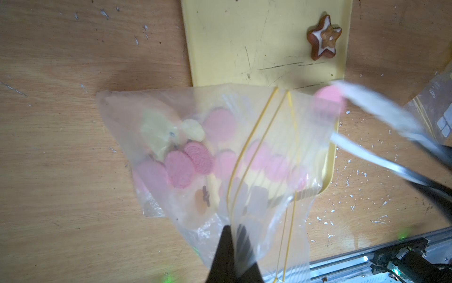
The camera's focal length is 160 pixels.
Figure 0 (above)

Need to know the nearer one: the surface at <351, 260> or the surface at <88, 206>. The surface at <88, 206>
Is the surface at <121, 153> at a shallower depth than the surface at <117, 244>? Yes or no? Yes
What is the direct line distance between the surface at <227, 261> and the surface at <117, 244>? Around 241 mm
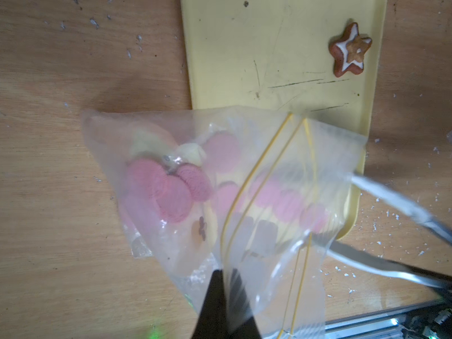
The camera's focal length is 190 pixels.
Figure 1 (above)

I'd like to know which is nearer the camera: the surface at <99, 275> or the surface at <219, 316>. The surface at <219, 316>
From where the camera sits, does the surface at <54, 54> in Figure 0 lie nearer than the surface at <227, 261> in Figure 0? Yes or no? No
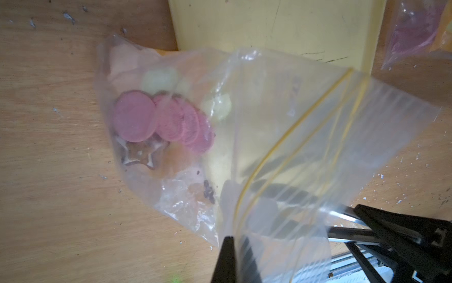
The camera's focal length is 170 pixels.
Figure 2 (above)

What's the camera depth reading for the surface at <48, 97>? Around 154 mm
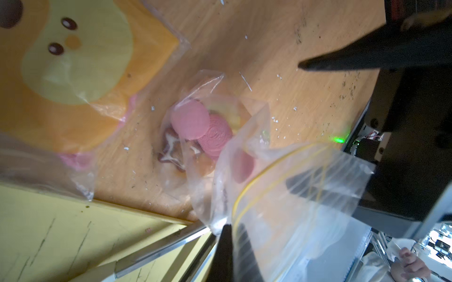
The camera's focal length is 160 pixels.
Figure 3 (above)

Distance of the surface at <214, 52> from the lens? Around 185 mm
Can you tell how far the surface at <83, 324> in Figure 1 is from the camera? Around 234 mm
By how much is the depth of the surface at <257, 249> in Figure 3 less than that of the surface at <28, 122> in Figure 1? 89 mm
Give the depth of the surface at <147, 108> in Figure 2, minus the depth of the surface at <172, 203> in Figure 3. -42 mm
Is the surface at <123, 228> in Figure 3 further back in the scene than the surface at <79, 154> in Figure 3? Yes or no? Yes
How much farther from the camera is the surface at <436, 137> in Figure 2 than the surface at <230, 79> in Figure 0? 112 mm
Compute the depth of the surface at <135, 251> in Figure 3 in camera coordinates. Around 186 mm
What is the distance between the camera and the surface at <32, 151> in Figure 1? Around 175 mm
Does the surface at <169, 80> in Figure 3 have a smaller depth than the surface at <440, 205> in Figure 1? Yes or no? Yes
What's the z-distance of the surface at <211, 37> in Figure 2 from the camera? Around 166 mm
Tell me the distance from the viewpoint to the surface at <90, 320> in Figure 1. Around 235 mm
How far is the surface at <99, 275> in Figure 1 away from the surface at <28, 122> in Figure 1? Around 169 mm
